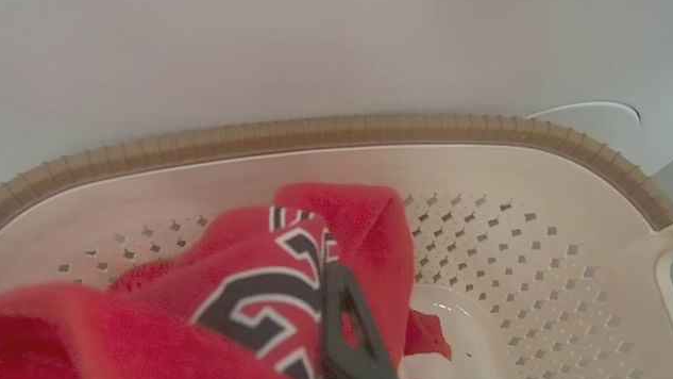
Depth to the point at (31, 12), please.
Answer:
20.0 cm
